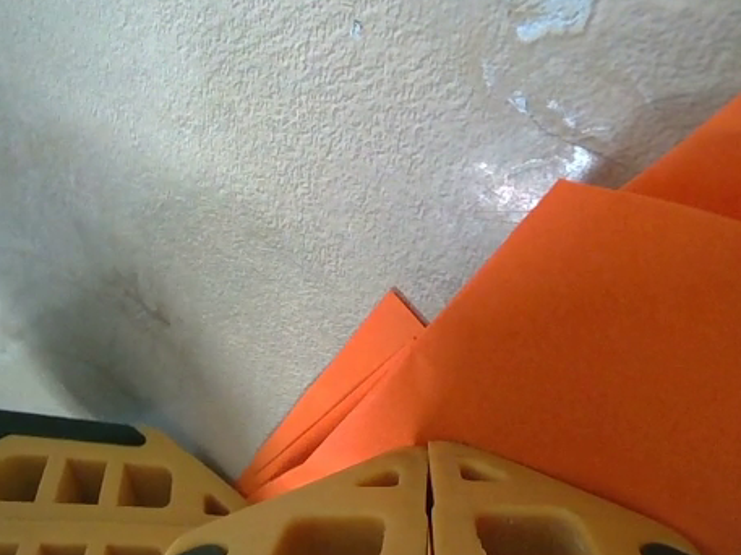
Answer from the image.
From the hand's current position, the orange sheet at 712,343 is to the right.
